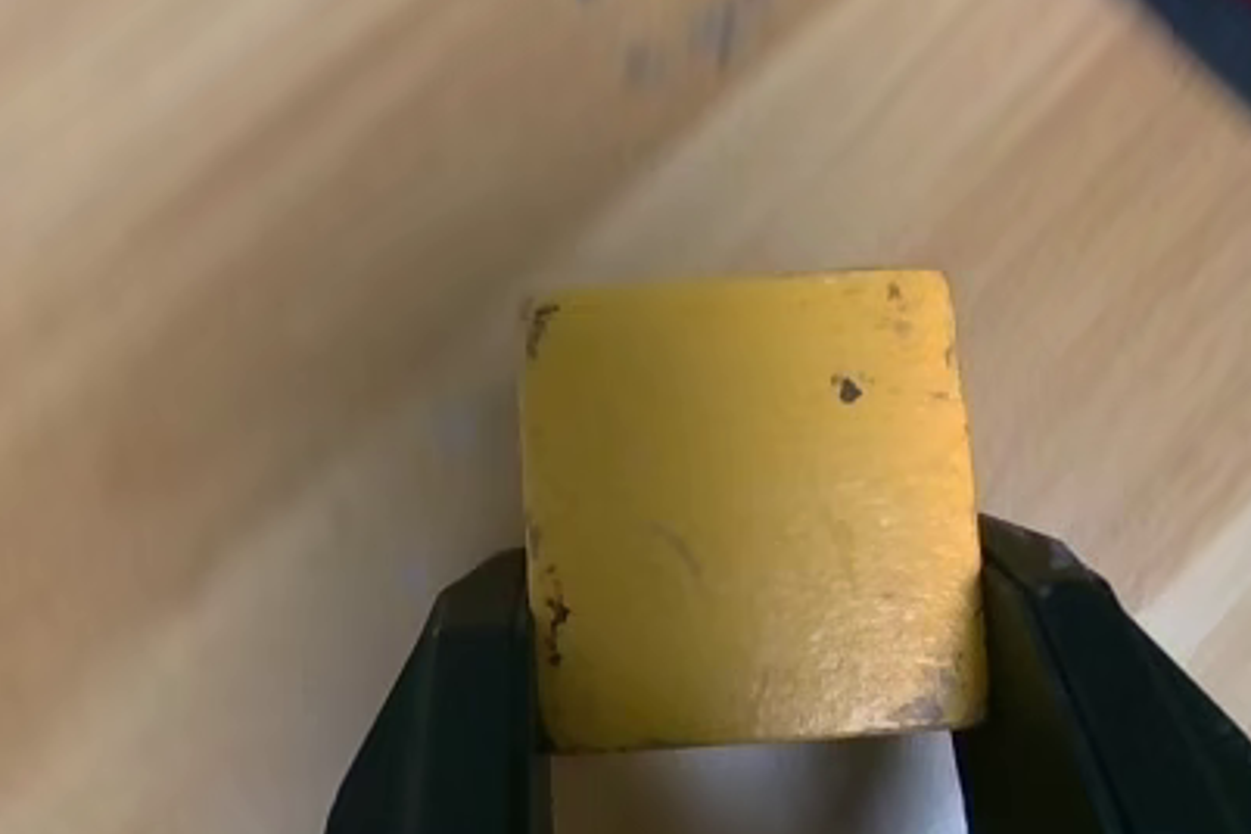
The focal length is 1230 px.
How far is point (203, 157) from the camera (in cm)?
16.2
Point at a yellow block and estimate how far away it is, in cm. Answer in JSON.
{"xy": [745, 449], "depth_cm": 10.9}
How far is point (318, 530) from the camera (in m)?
0.153
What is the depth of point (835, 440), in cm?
10.9
